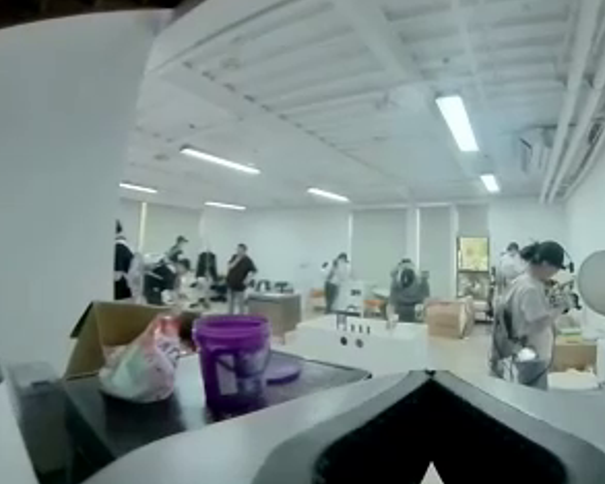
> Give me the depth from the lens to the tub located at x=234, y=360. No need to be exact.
0.7 metres, roughly.
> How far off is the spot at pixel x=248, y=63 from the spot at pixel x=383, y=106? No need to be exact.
About 1.2 metres apart.
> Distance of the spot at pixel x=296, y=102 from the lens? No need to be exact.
It's about 3.1 metres away.
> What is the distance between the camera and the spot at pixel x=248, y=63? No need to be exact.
Maybe 2.4 metres.
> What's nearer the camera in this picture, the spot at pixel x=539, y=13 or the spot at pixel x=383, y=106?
The spot at pixel x=539, y=13 is in front.
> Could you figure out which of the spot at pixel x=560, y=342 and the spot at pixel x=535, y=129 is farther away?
The spot at pixel x=535, y=129, it's more distant.
